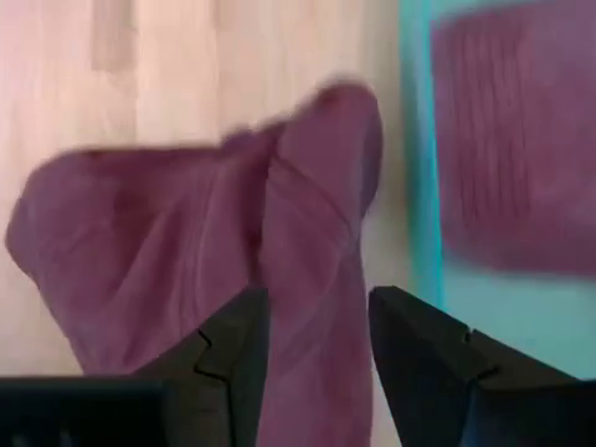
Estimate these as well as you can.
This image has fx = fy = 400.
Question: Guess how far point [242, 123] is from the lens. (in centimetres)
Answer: 22.0 centimetres

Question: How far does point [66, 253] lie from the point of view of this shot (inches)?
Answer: 6.4 inches

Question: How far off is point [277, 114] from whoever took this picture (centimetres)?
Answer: 22.0 centimetres

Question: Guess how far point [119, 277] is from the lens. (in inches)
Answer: 6.2 inches

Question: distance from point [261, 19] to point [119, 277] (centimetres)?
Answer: 16.0 centimetres

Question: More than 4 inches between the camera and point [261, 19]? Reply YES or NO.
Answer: YES

